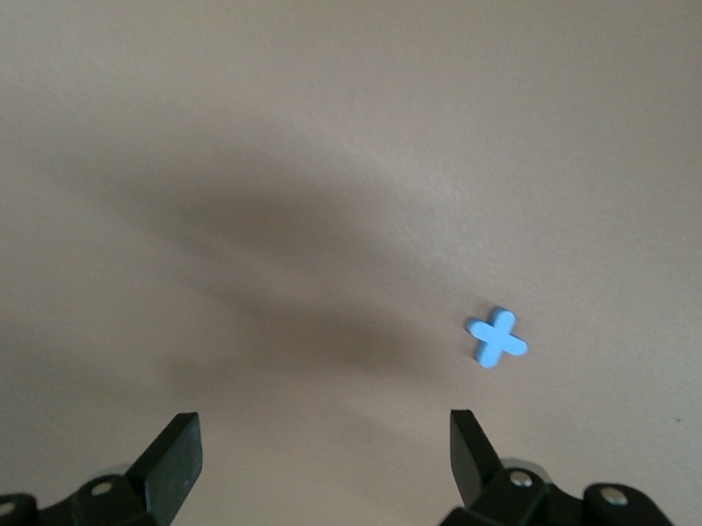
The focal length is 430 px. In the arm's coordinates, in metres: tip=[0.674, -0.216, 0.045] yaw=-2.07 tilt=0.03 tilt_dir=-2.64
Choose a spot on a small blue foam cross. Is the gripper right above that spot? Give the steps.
Small blue foam cross: at (494, 333)
Going straight down, the gripper lands at: (328, 370)
Error right in the picture: about 0.082 m
Error up in the picture: about 0.019 m
Picture right, in the arm's axes = (cos(yaw), sin(yaw)) = (cos(-2.07), sin(-2.07)) = (-0.479, -0.878)
Picture up, in the arm's axes = (-sin(yaw), cos(yaw)) = (0.878, -0.479)
Move = error right * picture right + error up * picture up = 0.082 * (-0.479, -0.878) + 0.019 * (0.878, -0.479) = (-0.023, -0.081) m
Goal = tip + move = (0.674, -0.216) + (-0.023, -0.081) = (0.651, -0.297) m
Distance to move = sqrt((-0.023)^2 + (-0.081)^2) = 0.084 m
Lined up (within 0.02 m)? 0.084 >= 0.02, so no
